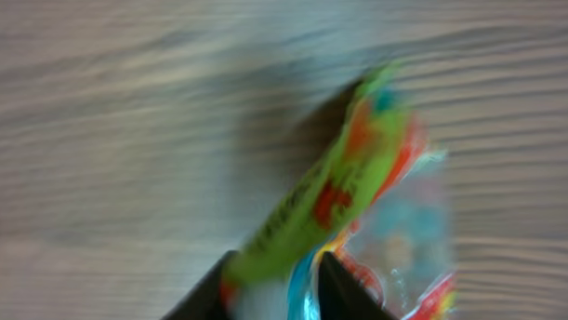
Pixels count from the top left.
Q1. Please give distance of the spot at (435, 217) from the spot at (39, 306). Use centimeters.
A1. About 25.7 cm

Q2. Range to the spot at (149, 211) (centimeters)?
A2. About 17.9 cm

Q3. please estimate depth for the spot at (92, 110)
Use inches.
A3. About 6.5 in

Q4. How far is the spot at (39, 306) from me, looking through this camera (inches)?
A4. About 7.5 in

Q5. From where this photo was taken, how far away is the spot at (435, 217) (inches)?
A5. About 7.3 in

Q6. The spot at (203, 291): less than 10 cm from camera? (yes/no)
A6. Yes

